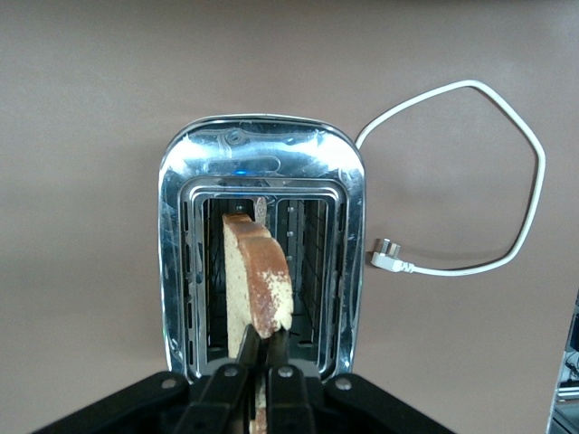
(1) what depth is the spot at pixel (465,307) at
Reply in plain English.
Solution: 50.0 cm, roughly.
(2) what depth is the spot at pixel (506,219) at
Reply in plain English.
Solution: 47.9 cm, roughly.
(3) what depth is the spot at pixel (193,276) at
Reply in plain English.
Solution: 25.5 cm, roughly.
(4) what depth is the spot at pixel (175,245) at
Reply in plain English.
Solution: 24.8 cm, roughly.
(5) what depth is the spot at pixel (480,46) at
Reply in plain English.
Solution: 42.3 cm, roughly.
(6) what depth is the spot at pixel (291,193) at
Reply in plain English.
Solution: 25.1 cm, roughly.
